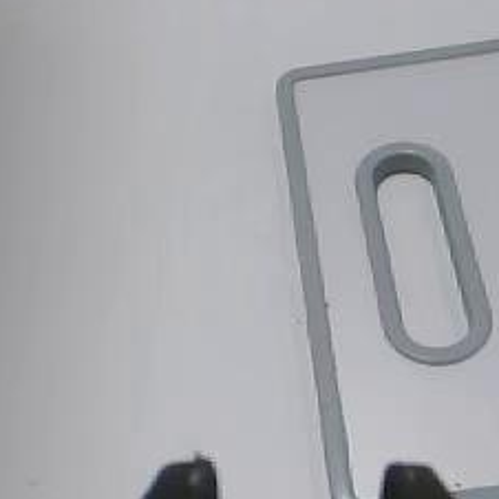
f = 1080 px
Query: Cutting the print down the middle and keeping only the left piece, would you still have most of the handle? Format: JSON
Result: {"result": "no"}
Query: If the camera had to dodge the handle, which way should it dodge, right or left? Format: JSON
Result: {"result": "left"}
